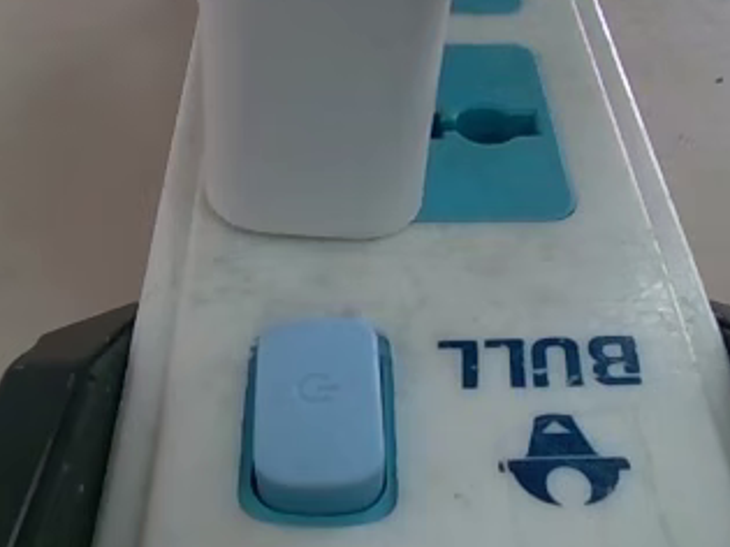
> does the switch at <316, 418> exceed 10 centimeters in distance from the camera
no
> How much further from the camera does the spot at <534, 246> appear to be than the spot at <436, 538>?
2.4 centimeters
> Give the depth of the spot at <661, 22> relative to the camera.
18.3 centimeters
> what depth is the spot at <376, 441> at
7.7 centimeters
